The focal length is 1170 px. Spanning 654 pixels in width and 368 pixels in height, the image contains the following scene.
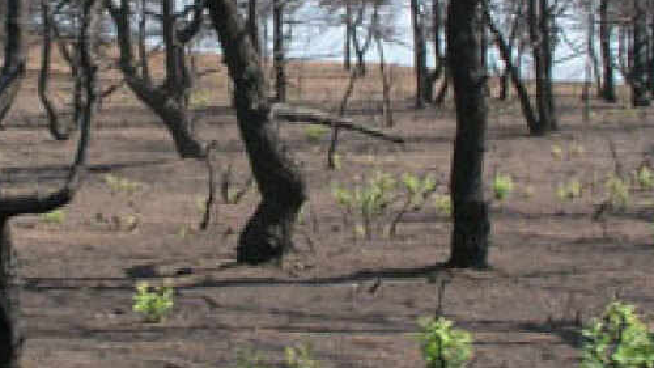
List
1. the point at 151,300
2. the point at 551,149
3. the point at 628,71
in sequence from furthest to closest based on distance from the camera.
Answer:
the point at 628,71 > the point at 551,149 > the point at 151,300

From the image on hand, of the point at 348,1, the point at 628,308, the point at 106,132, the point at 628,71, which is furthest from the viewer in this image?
the point at 628,71

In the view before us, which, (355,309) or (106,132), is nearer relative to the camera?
(355,309)

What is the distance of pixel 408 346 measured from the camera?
5.95m

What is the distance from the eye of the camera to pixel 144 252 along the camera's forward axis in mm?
8976

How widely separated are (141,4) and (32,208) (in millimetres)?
11513

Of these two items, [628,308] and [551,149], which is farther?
[551,149]

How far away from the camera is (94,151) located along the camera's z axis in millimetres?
18836

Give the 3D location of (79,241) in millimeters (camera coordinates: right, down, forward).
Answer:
(-2048, 476, 9583)

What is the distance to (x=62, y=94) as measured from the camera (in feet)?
111

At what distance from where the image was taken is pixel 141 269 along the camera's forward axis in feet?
26.9

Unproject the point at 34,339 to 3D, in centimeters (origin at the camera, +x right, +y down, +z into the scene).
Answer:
(-152, 81, 601)

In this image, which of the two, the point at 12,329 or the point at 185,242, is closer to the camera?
the point at 12,329

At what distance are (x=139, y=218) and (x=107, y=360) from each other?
18.9ft

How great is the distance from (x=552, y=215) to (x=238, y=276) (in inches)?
160

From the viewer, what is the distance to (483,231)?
26.0ft

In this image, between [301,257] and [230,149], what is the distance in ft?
34.0

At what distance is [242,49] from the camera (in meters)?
8.31

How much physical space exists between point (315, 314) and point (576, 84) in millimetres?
44591

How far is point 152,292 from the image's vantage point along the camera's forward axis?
6814mm

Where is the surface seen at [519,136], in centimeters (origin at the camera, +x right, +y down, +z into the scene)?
(334, -83, 2071)

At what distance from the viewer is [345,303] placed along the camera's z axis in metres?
7.03

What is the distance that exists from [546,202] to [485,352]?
6.40 metres
